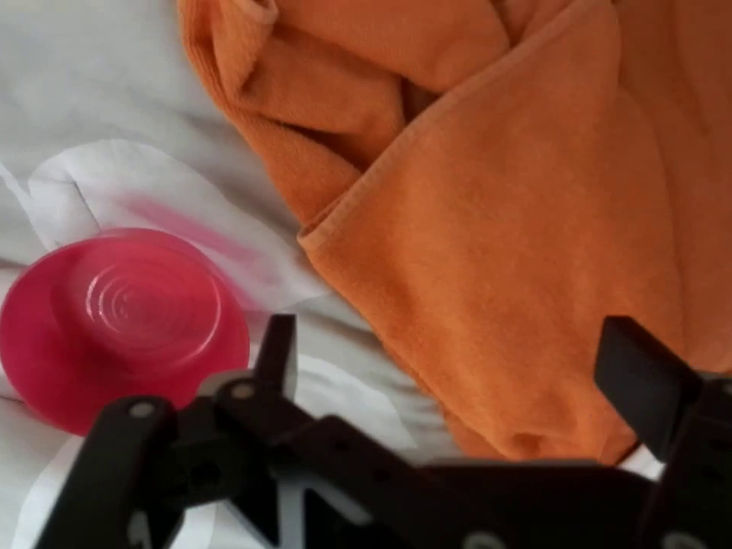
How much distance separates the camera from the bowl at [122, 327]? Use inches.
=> Looks like 11.9 inches.
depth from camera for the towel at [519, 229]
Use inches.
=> The camera is 10.8 inches from the towel at [519, 229].
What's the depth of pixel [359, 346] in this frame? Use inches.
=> That's 13.6 inches.
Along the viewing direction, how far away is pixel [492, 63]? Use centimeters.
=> 29.1 centimeters.
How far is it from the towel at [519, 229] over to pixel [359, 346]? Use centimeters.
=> Around 12.5 centimeters, point to point.
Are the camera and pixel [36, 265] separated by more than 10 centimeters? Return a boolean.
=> true
